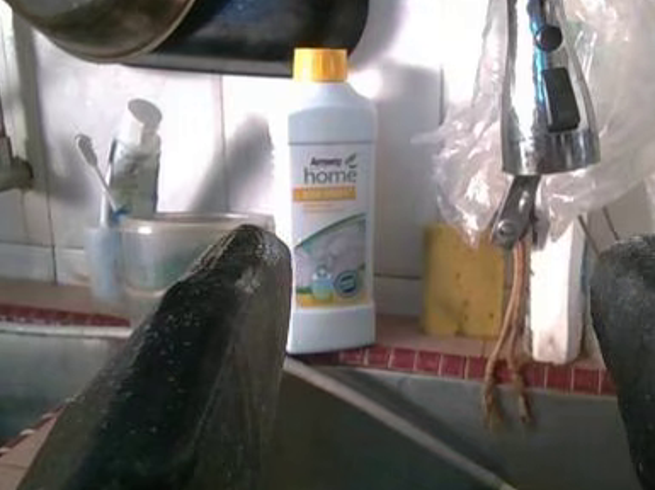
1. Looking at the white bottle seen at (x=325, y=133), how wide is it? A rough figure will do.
7 centimeters
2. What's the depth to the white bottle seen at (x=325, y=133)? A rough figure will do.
50 centimeters
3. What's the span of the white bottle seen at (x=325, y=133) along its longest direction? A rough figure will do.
23 centimeters
